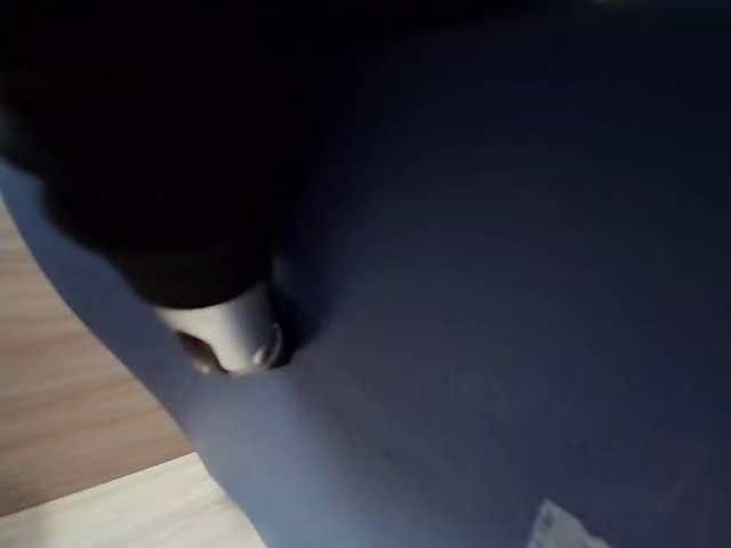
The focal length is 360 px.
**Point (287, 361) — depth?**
It's 108 mm away.

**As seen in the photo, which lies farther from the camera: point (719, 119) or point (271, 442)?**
Point (271, 442), I'd say.

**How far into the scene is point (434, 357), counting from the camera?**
Roughly 74 mm.

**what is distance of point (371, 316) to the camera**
That's 81 mm.

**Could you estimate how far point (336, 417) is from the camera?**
Depth: 104 mm.

